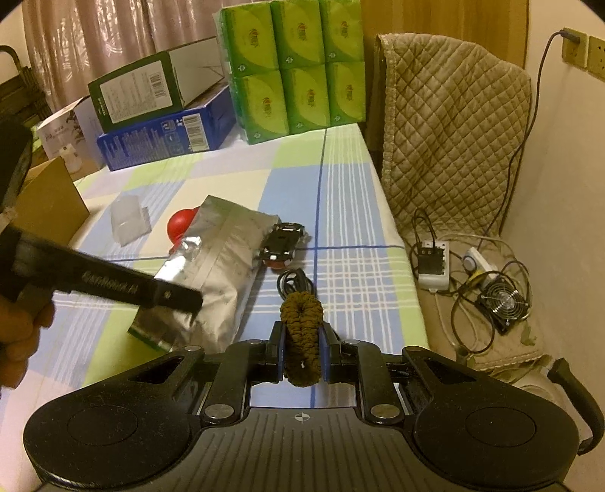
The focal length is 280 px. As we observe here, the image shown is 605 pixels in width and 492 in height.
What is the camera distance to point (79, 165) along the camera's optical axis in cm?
50.4

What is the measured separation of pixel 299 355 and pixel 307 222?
213 millimetres

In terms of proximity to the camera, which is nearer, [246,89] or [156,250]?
[156,250]

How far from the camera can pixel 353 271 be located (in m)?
0.269

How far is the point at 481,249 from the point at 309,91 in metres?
0.600

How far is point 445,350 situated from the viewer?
515 millimetres

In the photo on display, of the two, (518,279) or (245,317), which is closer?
(245,317)

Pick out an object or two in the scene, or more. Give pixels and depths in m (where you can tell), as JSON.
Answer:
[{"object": "cardboard box", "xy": [49, 201]}, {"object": "brown hair scrunchie", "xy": [302, 333], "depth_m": 0.137}, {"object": "quilted chair", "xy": [450, 140], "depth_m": 0.559}]

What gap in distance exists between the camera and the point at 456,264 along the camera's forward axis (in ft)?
2.130

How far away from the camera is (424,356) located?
0.262 ft

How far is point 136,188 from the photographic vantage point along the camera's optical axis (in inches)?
17.10

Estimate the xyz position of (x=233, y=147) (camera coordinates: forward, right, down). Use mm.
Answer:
(487, -127, -212)

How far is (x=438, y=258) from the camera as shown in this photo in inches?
23.73

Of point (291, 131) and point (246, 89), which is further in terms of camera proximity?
point (291, 131)

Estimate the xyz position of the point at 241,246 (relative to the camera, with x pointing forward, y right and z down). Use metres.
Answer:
(0.264, -0.057, -0.014)

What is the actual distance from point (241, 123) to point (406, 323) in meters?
0.437

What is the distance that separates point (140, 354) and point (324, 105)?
49.4 centimetres

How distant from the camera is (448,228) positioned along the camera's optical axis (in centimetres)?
71.8
